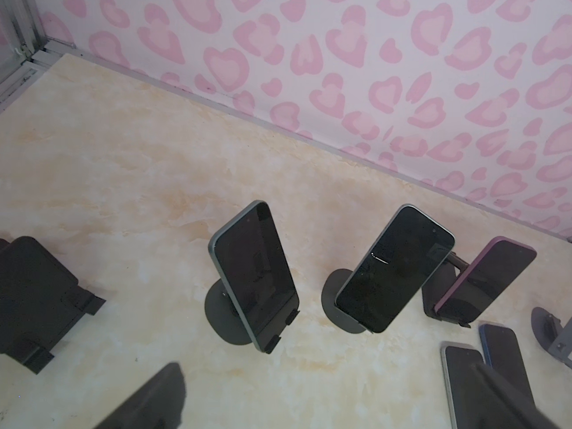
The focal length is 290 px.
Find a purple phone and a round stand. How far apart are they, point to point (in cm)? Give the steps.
Purple phone: pixel (505, 257), depth ≈ 38.4 cm
Round stand: pixel (221, 315), depth ≈ 34.7 cm
Difference across the image ≈ 36.3 cm
Depth difference = 38.4 - 34.7 = 3.7 cm
Distance = sqrt(difference across the image^2 + depth difference^2) = sqrt(36.3^2 + 3.7^2) = 36.5 cm
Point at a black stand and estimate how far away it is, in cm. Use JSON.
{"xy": [567, 342], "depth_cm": 49.6}
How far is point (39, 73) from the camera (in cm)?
42.2
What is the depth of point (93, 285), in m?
0.316
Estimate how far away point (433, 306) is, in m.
0.452
